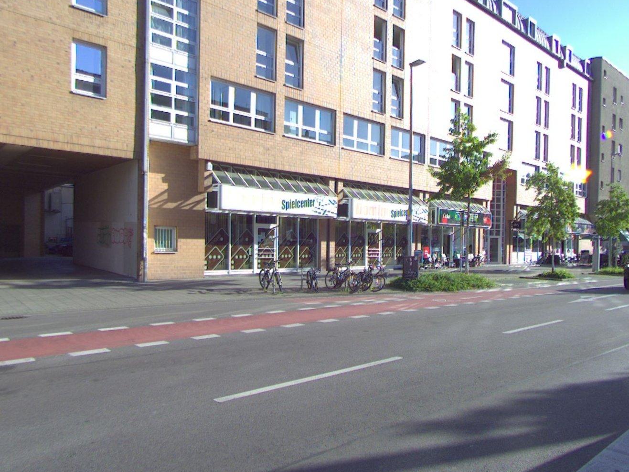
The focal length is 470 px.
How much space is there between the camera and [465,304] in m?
13.1

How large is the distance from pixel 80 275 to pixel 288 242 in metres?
9.55

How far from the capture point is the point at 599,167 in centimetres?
4837

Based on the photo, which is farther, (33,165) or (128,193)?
(33,165)

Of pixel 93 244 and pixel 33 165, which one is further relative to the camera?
pixel 93 244

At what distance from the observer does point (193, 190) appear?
63.2 feet

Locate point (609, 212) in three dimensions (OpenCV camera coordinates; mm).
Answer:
(20780, -1592, 34610)

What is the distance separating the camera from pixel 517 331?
8.72 metres

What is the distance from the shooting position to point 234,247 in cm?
2096

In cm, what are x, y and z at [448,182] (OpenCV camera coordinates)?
(597, -228, 2161)

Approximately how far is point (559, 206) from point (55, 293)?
84.5 feet

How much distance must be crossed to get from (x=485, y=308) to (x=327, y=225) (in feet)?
42.4

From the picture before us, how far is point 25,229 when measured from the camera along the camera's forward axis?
28.6m

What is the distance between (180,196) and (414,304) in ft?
34.4

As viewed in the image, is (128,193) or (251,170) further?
(251,170)

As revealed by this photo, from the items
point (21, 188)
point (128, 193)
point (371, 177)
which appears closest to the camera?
point (128, 193)

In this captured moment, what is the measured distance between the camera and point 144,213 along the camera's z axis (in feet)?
56.0

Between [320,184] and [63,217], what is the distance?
76.8 ft

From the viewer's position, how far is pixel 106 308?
11.5 metres

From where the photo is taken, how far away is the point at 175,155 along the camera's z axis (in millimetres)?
18694

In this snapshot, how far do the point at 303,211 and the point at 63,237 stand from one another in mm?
22104

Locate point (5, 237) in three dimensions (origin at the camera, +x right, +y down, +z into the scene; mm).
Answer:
(-18874, 62, 28094)

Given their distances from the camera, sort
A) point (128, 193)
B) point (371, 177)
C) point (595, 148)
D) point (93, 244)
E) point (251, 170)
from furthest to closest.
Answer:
1. point (595, 148)
2. point (371, 177)
3. point (251, 170)
4. point (93, 244)
5. point (128, 193)
